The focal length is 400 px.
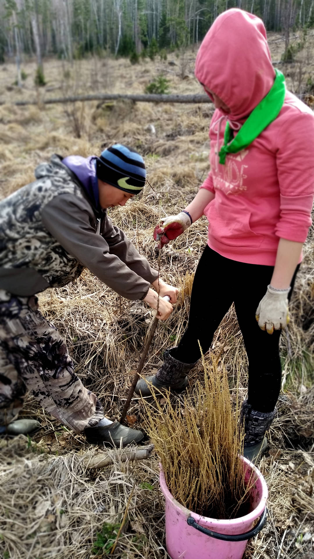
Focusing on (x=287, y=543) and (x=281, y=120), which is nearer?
(x=281, y=120)

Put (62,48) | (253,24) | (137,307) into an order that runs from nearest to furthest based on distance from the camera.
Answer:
(253,24) < (137,307) < (62,48)

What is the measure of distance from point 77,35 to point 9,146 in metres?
3.41

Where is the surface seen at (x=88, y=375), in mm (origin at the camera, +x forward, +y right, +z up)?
(2424, -419, -588)

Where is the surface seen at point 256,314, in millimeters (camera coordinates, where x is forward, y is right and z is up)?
(1483, 374, -132)

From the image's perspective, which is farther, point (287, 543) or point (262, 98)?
point (287, 543)

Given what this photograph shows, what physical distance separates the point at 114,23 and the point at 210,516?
7.16 m

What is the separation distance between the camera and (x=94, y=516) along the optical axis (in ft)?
4.77

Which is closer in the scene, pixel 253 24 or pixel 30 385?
pixel 253 24

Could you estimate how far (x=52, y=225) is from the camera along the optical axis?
1.31 meters

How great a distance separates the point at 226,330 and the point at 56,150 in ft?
20.5

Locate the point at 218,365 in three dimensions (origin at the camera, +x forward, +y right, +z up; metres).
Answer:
(2.47, 0.38, -0.54)

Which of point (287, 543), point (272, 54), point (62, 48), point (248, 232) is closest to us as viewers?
point (248, 232)

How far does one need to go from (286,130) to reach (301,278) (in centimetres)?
164

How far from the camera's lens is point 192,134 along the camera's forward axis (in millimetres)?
6895

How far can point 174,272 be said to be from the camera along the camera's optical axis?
115 inches

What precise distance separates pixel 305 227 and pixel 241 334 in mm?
1334

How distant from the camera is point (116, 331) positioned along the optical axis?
8.45ft

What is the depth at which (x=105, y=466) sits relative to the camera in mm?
1746

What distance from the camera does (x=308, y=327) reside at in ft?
8.67

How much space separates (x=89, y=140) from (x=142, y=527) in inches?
303

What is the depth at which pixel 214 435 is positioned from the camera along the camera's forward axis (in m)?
1.47

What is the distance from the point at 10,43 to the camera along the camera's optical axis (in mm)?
15180
